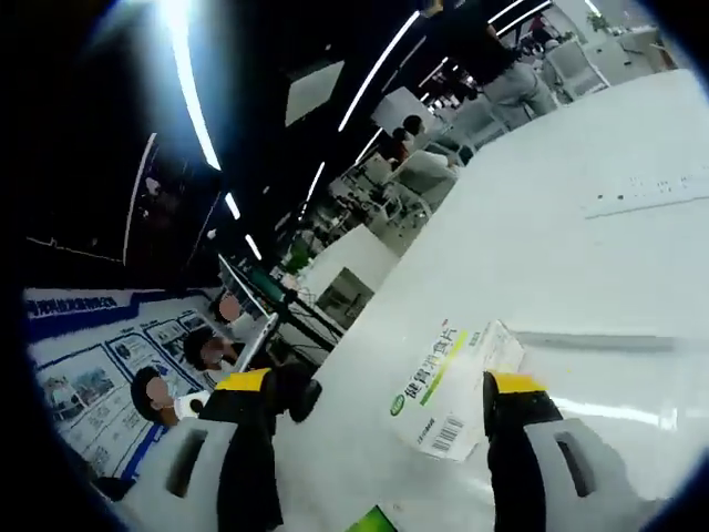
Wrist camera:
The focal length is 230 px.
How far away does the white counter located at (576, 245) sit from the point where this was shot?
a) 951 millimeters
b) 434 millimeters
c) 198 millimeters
c
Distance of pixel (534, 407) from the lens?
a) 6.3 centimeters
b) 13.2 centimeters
a
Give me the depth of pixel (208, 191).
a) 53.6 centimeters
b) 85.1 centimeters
a
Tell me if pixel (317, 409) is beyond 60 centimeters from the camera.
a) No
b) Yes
a
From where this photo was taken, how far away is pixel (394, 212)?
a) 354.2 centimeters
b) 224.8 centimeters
a
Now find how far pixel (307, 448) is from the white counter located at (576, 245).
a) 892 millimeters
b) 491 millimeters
b
